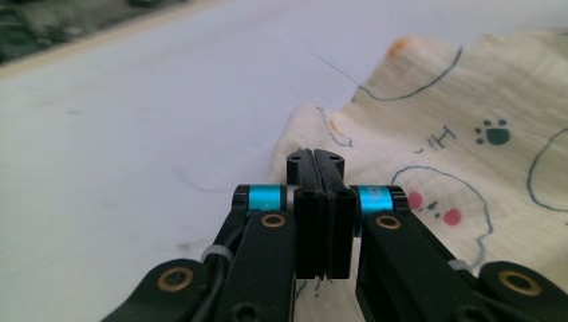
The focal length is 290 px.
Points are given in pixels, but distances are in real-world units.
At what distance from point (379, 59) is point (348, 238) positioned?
20.0 centimetres

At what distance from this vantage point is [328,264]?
8.1cm

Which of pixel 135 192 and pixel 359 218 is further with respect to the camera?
pixel 135 192

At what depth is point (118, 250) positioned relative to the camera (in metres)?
0.149

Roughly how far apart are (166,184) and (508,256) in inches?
6.81

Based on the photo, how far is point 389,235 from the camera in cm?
6.7

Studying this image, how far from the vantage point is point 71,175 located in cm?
18.2

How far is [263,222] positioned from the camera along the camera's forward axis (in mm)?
71

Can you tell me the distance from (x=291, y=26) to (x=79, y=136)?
0.667 ft

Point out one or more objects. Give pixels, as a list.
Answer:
- cloth (442, 134)

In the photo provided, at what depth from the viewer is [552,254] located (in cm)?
11.7

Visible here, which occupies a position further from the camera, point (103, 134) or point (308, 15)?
point (308, 15)

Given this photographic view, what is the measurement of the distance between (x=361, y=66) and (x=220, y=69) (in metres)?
0.116

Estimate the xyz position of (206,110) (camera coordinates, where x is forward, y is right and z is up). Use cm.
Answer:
(21.2, -5.6, 3.6)

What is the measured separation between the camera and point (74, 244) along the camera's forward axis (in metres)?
0.153

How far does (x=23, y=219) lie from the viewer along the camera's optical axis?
0.165m

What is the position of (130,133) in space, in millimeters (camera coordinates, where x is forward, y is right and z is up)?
(202, -107, 19)

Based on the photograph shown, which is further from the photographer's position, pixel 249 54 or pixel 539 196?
pixel 249 54
